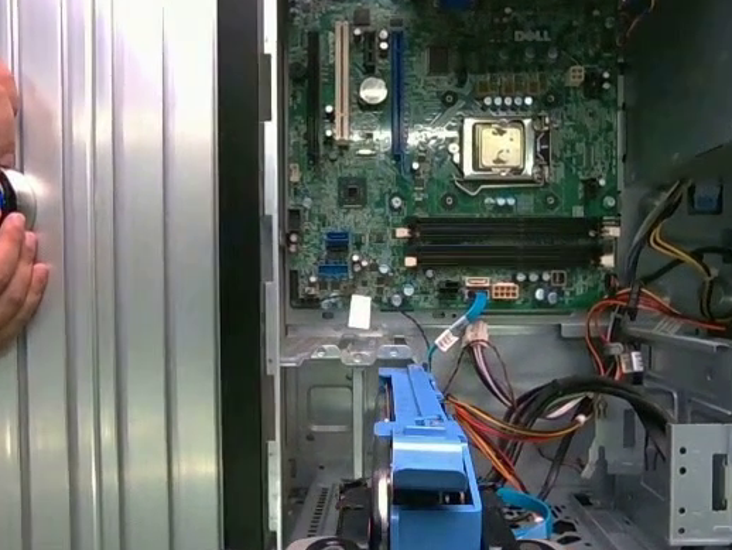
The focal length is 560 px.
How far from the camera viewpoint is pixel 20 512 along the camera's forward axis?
1.441ft

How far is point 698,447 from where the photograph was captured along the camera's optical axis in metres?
0.266

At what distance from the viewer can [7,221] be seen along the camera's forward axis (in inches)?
16.42

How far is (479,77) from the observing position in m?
0.415

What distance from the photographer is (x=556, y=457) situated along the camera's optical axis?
1.346ft

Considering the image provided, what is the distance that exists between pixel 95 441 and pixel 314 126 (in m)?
0.301

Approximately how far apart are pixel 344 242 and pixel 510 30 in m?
0.199

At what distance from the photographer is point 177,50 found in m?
0.442

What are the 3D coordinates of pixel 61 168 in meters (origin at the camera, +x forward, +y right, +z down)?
(0.444, -0.239, -0.083)

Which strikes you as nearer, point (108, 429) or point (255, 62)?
point (255, 62)

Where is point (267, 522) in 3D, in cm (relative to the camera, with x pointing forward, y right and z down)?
(26.5, -4.7, 11.9)

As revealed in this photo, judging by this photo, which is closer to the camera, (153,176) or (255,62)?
(255,62)

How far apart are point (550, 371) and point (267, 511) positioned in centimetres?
25.0

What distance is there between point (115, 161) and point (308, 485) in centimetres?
29.4

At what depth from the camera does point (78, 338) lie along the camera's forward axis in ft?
1.451

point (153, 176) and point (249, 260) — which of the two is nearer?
point (249, 260)

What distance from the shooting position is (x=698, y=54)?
1.045 ft

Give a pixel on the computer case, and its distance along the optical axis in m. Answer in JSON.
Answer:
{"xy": [329, 431], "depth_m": 0.431}
